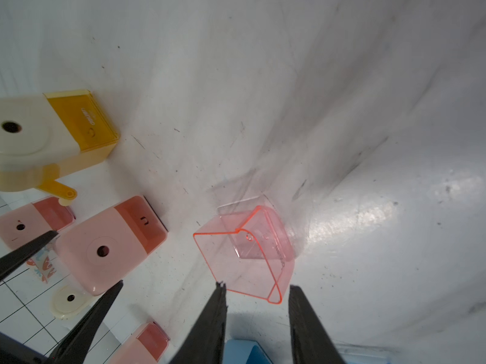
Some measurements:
* **the pink pencil sharpener at <108, 244> est. width (inches):** 2.1
* **measured depth of the pink pencil sharpener at <108, 244> (inches):** 6.7
* **distance camera to the translucent pink plastic tray at <242, 241> (inches):** 6.8
* **estimated 3D distance, the translucent pink plastic tray at <242, 241> to the yellow pencil sharpener at <42, 137> (inches):** 6.4
